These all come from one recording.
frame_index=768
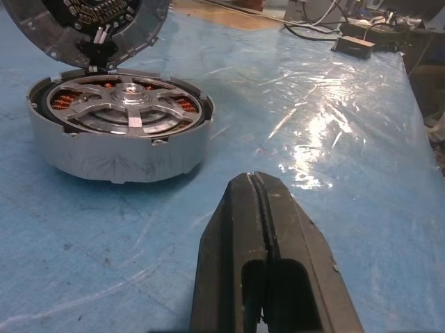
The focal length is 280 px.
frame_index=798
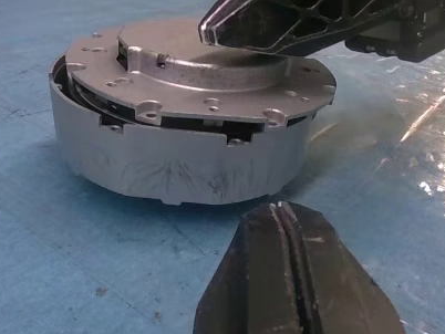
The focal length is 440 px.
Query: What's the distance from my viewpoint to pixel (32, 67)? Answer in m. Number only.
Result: 0.244
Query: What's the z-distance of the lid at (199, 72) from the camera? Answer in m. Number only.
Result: 0.133
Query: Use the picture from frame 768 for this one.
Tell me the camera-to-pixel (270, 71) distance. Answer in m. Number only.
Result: 0.380
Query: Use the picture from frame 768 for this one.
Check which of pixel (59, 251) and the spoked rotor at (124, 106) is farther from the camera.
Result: spoked rotor at (124, 106)
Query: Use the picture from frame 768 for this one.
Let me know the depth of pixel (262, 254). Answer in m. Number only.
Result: 0.060
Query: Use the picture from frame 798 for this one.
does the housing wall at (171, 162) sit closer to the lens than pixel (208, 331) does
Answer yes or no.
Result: no
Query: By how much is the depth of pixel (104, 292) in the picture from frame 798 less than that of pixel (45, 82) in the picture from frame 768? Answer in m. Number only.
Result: 0.028
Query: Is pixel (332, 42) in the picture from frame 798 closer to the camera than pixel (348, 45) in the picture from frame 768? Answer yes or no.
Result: yes
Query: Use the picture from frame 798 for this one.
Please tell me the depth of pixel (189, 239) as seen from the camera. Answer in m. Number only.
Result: 0.131
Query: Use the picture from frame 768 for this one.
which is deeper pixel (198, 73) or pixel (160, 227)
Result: pixel (198, 73)
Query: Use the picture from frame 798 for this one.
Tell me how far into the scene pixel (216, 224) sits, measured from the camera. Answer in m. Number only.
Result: 0.139
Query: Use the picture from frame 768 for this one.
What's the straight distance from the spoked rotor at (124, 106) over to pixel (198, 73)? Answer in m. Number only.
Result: 0.197
